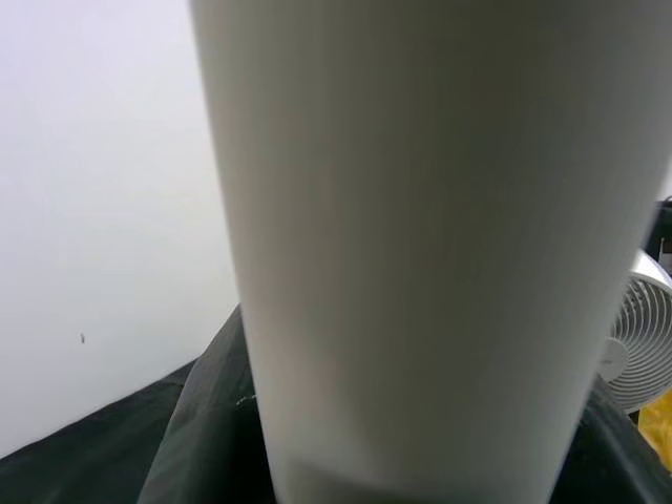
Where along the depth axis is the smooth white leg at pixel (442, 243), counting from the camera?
5 cm.
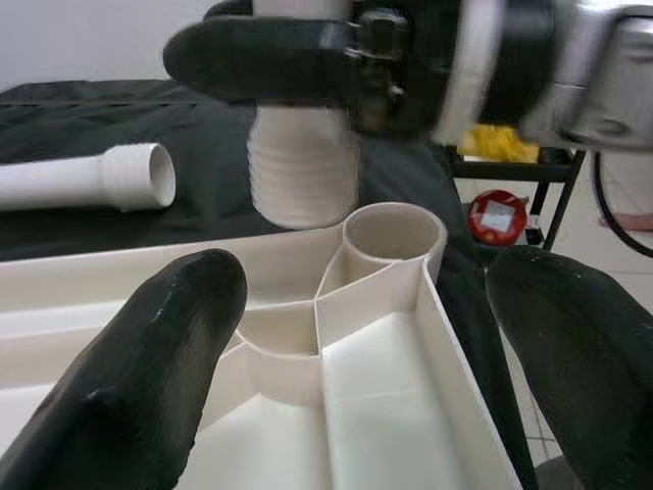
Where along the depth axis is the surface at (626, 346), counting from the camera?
6 cm.
